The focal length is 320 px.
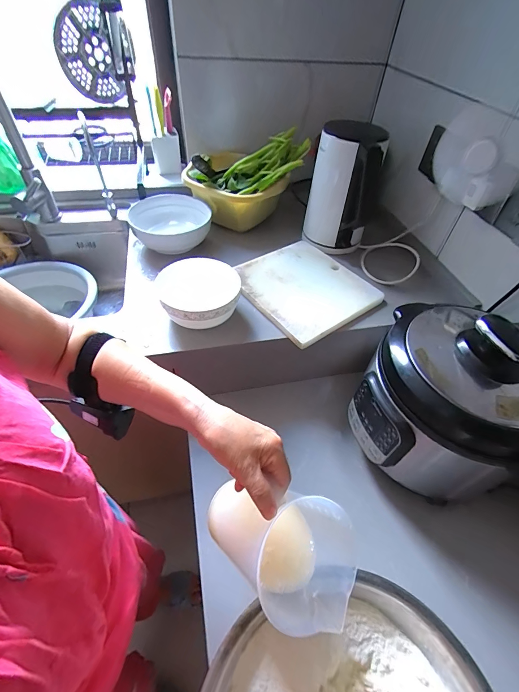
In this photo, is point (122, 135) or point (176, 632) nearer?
point (122, 135)

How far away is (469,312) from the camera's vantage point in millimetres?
585

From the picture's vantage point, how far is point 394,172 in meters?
0.800

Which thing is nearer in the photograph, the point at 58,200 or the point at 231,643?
the point at 231,643

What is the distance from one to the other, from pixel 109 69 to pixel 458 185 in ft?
2.896

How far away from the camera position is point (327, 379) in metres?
0.728

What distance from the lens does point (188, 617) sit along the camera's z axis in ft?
3.302

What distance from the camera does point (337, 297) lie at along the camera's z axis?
0.647 meters

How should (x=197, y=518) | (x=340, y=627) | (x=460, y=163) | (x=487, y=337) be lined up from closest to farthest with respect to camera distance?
1. (x=340, y=627)
2. (x=487, y=337)
3. (x=197, y=518)
4. (x=460, y=163)

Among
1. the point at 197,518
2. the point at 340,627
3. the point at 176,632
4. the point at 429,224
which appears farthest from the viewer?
the point at 176,632

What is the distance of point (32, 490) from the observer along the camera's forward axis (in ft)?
0.650

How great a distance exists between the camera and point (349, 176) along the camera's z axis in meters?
0.708

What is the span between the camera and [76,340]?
1.197 ft

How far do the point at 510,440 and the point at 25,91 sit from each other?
1.193m

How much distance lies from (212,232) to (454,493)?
29.80 inches

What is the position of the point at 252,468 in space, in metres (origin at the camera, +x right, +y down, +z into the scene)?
(-0.007, 0.113, 0.299)

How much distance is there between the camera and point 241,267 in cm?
69.3

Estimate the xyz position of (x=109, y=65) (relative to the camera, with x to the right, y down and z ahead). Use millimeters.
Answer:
(-377, -706, 815)

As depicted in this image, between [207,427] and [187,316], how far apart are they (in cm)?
27.0

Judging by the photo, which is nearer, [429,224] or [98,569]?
[98,569]

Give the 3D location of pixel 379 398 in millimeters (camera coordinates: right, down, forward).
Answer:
(176, 77, 474)

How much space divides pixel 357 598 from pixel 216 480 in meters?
0.260

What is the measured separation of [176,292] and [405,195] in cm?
61.2
